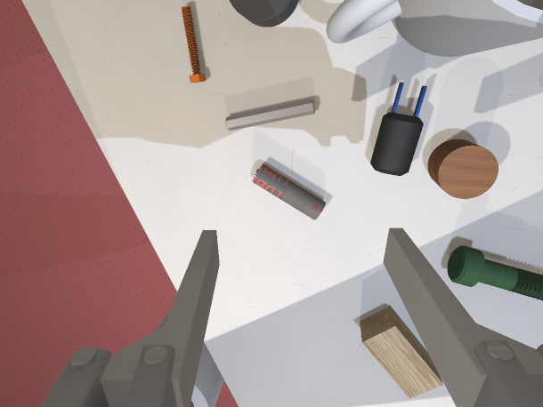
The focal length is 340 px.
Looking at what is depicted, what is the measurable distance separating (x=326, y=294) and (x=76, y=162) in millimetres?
993

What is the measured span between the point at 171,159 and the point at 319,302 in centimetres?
15.5

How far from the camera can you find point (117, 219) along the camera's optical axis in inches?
41.30

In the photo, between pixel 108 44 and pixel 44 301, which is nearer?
pixel 108 44

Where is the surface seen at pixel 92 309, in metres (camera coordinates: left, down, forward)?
(0.631, 0.374, 1.191)

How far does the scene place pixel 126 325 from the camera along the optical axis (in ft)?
3.897

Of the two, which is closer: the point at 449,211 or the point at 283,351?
the point at 449,211

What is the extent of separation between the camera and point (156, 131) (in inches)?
9.41

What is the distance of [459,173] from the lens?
0.191 m

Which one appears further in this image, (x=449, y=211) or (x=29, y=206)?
(x=29, y=206)

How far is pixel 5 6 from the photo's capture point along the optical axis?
0.890 meters

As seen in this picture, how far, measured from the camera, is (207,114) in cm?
22.8

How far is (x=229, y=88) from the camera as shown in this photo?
22.1 cm

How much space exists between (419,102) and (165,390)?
0.618 ft

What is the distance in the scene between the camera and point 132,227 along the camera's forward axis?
1049 mm

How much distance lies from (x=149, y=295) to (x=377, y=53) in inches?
43.69

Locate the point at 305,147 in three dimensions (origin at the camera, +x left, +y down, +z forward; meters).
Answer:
(-0.023, -0.037, 0.225)
